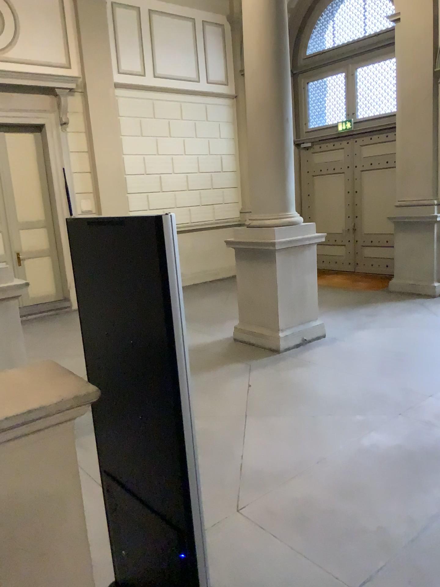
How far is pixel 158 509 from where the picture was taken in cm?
187

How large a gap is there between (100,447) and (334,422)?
7.52ft

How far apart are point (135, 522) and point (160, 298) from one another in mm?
1075

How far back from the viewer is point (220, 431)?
390 cm

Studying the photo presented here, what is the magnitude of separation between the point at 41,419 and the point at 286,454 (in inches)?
94.3

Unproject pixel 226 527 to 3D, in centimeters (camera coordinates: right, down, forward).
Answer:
(3, 134, 277)

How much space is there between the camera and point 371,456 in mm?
3389

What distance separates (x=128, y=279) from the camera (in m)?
1.72

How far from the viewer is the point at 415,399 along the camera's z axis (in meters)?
4.21

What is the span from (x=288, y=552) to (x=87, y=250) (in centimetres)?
188

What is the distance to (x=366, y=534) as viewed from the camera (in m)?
2.64

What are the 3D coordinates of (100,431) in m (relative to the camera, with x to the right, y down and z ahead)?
(-0.52, 0.61, 2.13)

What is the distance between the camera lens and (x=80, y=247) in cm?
197

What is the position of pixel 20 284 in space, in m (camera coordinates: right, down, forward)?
(-1.60, -0.06, 3.89)

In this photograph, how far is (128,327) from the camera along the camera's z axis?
179 centimetres

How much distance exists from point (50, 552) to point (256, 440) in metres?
2.31

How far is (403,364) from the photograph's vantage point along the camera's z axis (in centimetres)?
495
